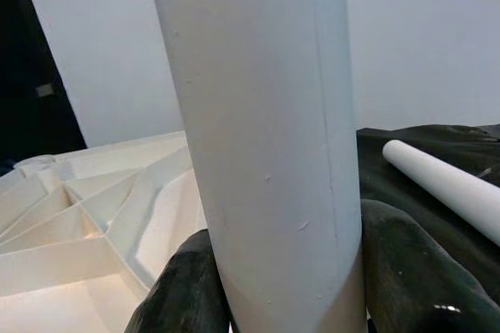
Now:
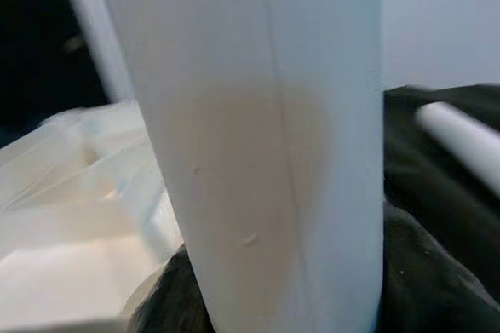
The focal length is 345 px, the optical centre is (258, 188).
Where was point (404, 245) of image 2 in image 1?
on the gripper
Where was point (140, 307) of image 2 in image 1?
on the gripper
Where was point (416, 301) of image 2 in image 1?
on the gripper
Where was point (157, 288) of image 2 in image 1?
on the gripper
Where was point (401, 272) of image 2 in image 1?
on the gripper
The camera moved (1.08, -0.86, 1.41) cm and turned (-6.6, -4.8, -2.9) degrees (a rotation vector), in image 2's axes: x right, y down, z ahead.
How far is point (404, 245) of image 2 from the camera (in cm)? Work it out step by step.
Match in image 1: it moves with the camera, so can't triangulate
Estimated depth ≈ 6.4 cm
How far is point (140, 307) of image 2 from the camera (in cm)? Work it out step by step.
Match in image 1: it moves with the camera, so can't triangulate
Estimated depth ≈ 6.4 cm
